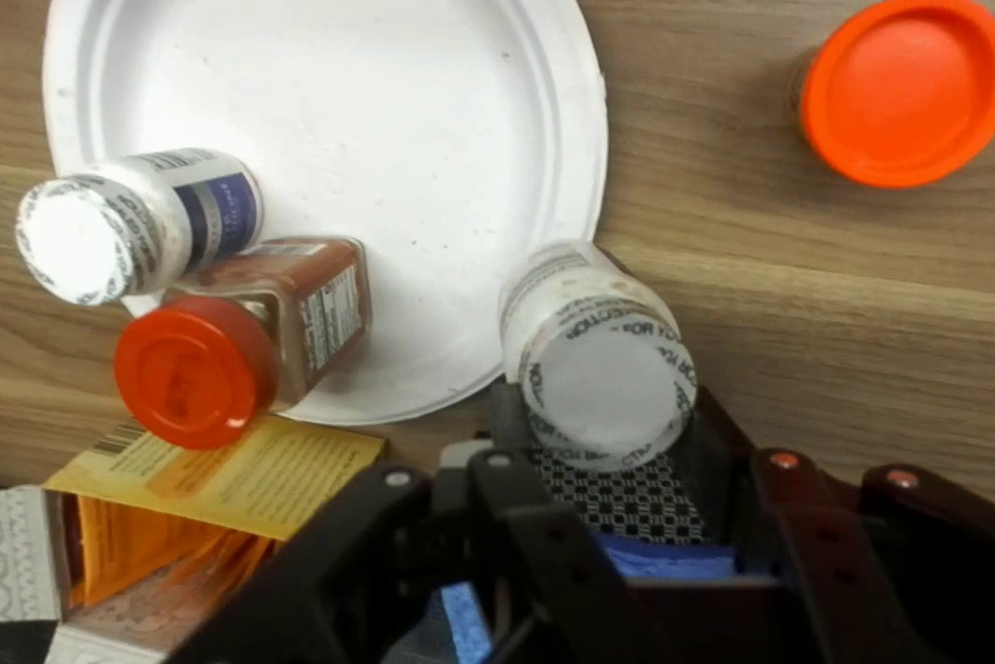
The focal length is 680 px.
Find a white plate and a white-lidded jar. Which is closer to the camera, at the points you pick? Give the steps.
White plate: pixel (408, 113), depth: about 26.1 cm
White-lidded jar: pixel (130, 222), depth: about 20.8 cm
Compare the depths: 20.8 < 26.1
Closer: white-lidded jar
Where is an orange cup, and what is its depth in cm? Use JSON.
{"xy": [904, 88], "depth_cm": 18.9}
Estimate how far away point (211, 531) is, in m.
0.28
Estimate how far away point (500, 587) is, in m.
0.10
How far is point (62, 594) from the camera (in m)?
0.27
